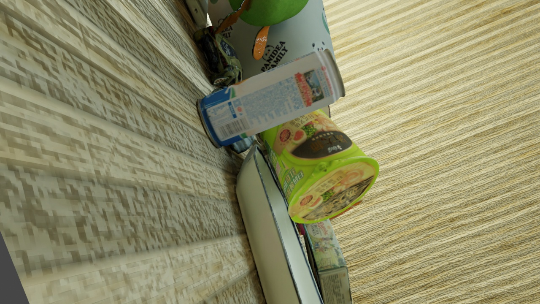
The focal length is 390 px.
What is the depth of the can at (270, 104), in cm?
37.6
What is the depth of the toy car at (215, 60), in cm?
53.9
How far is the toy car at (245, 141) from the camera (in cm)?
44.5
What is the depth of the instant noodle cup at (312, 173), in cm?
45.4
